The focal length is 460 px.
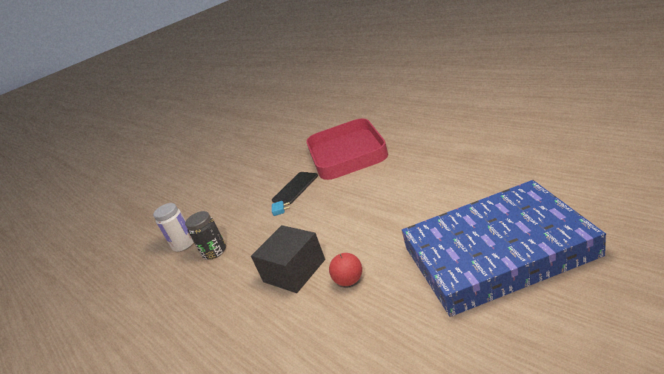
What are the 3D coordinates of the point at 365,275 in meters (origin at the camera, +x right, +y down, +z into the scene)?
(0.066, 0.173, 0.890)

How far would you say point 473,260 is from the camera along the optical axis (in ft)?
2.538

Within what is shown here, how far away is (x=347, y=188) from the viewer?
1.178 metres

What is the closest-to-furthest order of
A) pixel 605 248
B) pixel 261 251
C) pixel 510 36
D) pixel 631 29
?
1. pixel 605 248
2. pixel 261 251
3. pixel 631 29
4. pixel 510 36

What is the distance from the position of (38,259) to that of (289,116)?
0.926 m

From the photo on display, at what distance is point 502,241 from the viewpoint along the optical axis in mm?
793

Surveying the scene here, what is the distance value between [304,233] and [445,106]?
0.728 meters

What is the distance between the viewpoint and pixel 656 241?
0.767 metres

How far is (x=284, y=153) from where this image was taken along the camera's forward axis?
145.9 centimetres

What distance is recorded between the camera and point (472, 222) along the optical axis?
0.857m

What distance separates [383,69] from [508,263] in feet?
4.209

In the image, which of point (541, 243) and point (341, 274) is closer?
point (541, 243)

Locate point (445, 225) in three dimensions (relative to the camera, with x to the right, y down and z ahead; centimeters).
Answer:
(21.8, 7.3, 87.1)

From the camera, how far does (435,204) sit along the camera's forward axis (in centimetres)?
101.9

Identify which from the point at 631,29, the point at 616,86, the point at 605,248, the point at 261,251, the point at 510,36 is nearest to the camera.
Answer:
the point at 605,248

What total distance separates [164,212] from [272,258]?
358 millimetres

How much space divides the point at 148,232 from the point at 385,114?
0.810 meters

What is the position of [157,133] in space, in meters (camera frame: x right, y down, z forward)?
(-0.762, -0.234, 1.987)

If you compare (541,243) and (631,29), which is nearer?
(541,243)

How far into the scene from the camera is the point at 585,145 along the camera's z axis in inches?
41.30

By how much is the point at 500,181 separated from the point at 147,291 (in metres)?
0.842

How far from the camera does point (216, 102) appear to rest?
2.123 metres
